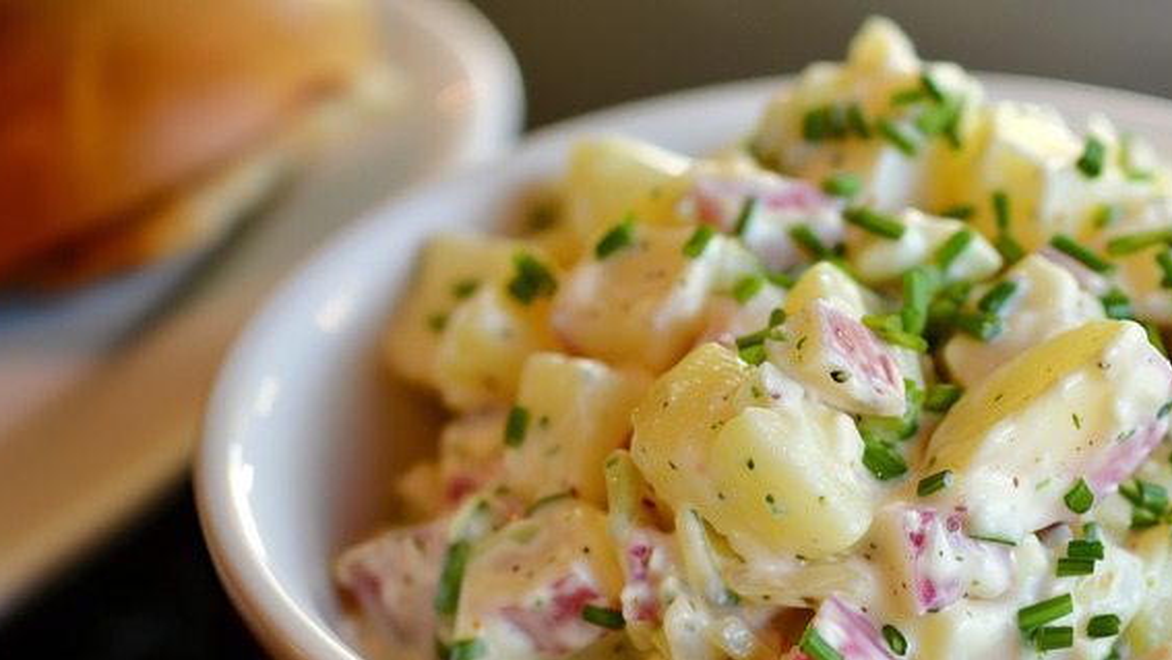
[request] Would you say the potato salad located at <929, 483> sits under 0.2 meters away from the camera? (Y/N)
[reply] N
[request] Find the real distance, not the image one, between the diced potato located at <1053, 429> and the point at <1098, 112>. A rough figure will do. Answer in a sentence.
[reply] I'd say 0.10 meters.
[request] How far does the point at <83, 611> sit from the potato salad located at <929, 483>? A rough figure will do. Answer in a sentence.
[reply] It comes to 0.15 meters.
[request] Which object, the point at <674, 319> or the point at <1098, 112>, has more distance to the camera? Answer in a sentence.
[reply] The point at <1098, 112> is deeper.
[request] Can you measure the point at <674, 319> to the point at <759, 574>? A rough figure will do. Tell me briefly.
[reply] Best guess: 0.04 meters.
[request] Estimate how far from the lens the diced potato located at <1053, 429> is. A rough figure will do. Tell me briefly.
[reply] 0.26 meters or so.
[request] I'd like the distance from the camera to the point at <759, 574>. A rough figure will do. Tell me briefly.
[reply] About 0.27 meters.
